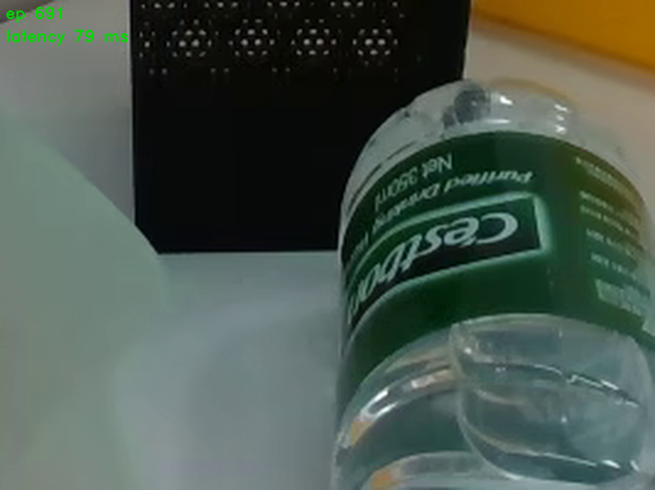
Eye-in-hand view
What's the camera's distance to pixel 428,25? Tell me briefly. Pixel 428,25 is at a depth of 0.307 m.
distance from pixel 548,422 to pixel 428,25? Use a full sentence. Pixel 428,25 lies at a distance from pixel 548,422 of about 0.117 m.
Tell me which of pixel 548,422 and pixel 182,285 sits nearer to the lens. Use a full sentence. Comparing how far pixel 548,422 and pixel 182,285 are from the camera, the nearer is pixel 548,422.
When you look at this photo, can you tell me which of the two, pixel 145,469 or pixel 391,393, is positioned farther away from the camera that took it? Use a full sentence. Comparing pixel 145,469 with pixel 391,393, the object at greater depth is pixel 145,469.
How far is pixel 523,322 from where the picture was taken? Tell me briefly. The camera's distance to pixel 523,322 comes out to 0.227 m.
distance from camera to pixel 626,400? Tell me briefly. Looking through the camera, pixel 626,400 is about 0.217 m away.
